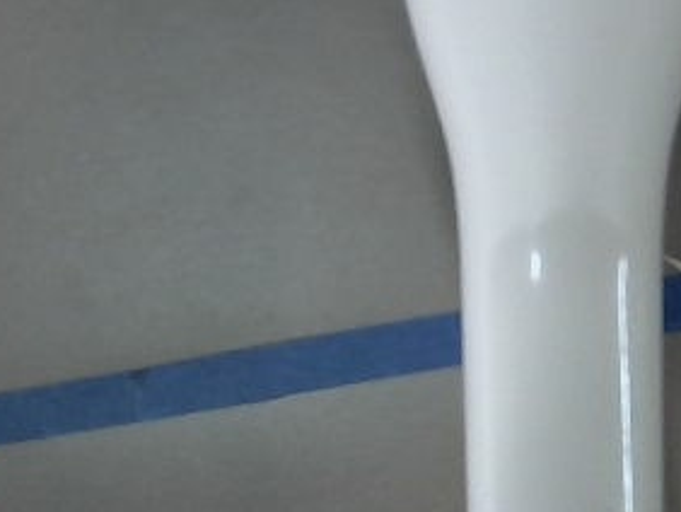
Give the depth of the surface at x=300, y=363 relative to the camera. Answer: 19.1 centimetres.
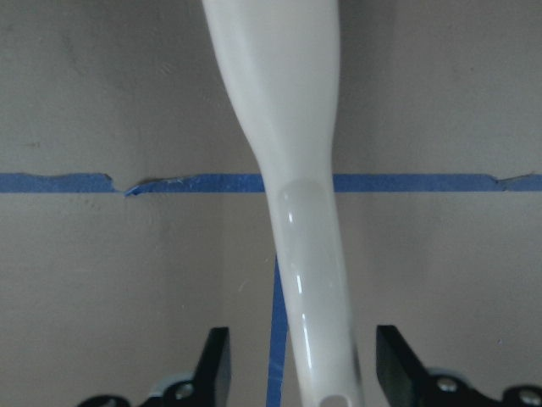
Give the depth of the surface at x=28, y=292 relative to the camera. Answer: 20.7 centimetres.
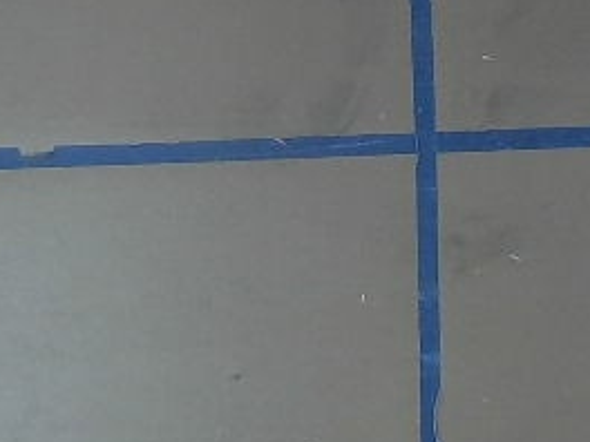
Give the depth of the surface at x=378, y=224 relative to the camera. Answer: 48.5 centimetres.
